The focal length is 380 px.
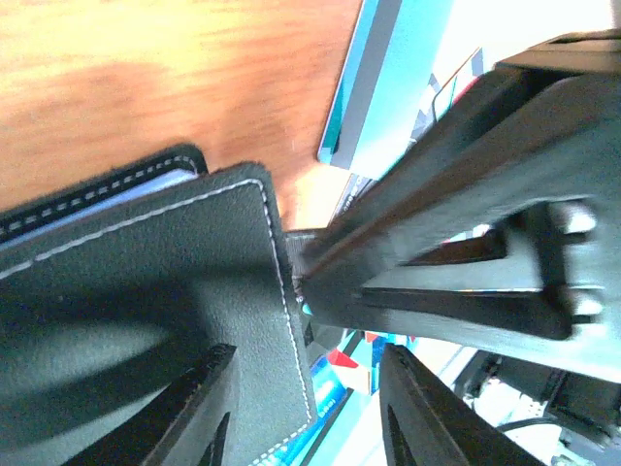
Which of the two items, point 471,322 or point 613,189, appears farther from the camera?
point 471,322

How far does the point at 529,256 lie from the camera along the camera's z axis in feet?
0.34

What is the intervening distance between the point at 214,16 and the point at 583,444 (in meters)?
0.48

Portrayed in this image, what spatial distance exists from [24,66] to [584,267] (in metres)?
0.12

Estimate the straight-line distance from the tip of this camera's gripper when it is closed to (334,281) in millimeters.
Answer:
22

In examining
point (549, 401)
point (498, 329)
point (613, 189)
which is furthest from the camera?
point (549, 401)

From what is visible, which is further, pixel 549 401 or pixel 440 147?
pixel 549 401

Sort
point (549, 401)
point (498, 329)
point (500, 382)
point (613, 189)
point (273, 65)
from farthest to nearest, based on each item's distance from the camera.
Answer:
point (500, 382) > point (549, 401) > point (273, 65) > point (498, 329) > point (613, 189)

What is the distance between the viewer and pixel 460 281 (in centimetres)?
11.3

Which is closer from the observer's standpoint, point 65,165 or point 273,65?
point 65,165

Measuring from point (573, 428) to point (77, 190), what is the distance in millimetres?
472

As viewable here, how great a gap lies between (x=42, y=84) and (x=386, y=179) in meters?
0.08

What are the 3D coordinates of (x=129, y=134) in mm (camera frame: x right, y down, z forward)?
(-42, -23, 89)

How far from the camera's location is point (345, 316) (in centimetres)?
10.0

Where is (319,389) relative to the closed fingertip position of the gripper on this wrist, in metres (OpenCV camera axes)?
(0.006, 0.047, 0.098)

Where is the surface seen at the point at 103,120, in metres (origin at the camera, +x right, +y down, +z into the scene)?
(-0.046, -0.024, 0.084)

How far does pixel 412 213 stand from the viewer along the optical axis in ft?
0.27

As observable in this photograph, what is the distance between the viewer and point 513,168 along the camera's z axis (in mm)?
68

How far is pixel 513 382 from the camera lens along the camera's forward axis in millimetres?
425

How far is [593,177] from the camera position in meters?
0.07

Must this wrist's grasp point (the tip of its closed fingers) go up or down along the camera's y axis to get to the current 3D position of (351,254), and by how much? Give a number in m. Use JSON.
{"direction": "up", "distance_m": 0.028}

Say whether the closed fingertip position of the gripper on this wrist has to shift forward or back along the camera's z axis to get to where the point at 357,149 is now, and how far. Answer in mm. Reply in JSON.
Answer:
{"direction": "forward", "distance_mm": 53}

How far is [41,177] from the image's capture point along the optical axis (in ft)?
0.26

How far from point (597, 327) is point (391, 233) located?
4.7 cm

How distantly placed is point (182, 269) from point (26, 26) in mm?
59

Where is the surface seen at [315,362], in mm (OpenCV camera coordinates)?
(4, 63, 181)

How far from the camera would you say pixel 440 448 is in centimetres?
6.1
